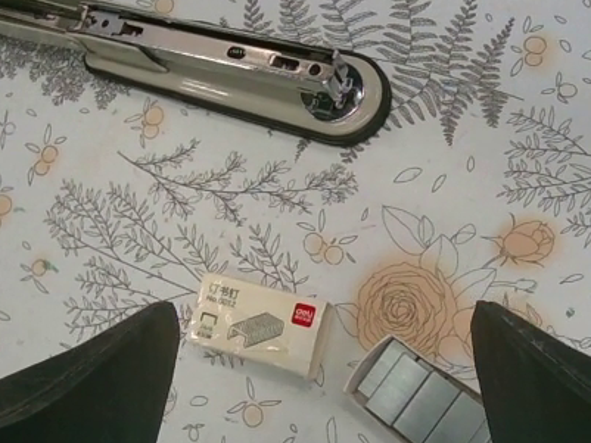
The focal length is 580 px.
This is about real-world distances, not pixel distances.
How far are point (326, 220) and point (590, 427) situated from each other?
0.176 meters

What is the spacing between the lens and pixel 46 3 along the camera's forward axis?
0.290 meters

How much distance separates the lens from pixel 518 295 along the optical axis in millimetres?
220

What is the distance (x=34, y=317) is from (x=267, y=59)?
0.167 metres

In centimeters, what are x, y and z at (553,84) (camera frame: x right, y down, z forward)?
(10.6, -5.6, 23.2)

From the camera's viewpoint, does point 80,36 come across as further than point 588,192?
Yes

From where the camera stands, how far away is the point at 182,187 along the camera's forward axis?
0.275 m

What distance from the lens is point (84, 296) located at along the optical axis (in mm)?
279

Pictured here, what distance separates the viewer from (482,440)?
7.95 inches

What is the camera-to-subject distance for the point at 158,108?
0.288 m

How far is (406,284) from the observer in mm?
234

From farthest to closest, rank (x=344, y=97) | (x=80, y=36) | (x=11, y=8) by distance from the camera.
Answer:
(x=11, y=8)
(x=80, y=36)
(x=344, y=97)

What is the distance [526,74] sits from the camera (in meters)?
0.236

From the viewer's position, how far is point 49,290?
0.286 m

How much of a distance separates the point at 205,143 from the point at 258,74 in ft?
0.155

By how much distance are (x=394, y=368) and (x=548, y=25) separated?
0.155 m

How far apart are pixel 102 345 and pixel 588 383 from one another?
0.280 ft

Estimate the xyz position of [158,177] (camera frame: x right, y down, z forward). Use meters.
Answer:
(-0.065, -0.021, 0.280)

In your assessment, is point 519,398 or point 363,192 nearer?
point 519,398

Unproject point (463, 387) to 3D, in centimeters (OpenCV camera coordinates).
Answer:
(6.2, 6.1, 20.7)

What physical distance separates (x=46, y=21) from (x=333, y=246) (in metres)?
0.181

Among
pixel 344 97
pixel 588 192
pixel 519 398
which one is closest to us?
pixel 519 398

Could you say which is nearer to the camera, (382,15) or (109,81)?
(382,15)
